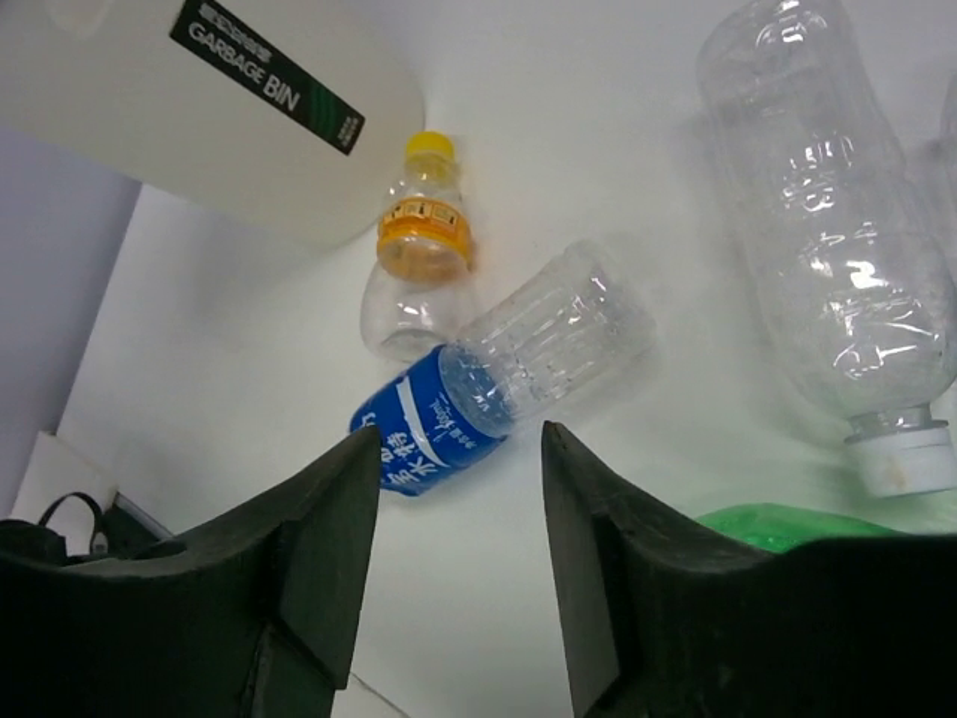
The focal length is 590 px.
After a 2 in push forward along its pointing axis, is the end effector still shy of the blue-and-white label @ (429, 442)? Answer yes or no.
yes

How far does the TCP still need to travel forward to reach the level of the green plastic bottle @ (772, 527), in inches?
Roughly 0.6 in ahead of the tips.

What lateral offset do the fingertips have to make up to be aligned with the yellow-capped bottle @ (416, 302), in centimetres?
3.0 cm to the left, more or less.

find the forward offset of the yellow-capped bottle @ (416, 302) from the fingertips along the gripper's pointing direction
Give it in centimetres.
The yellow-capped bottle @ (416, 302): 15.7 cm.

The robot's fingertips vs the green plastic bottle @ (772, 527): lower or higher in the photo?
In the photo, the robot's fingertips appear higher than the green plastic bottle @ (772, 527).

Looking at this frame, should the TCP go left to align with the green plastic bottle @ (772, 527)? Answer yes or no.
no

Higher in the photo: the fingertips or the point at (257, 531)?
The fingertips are higher in the photo.

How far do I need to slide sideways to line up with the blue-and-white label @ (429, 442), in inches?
I'd say 0.8 in to the left.

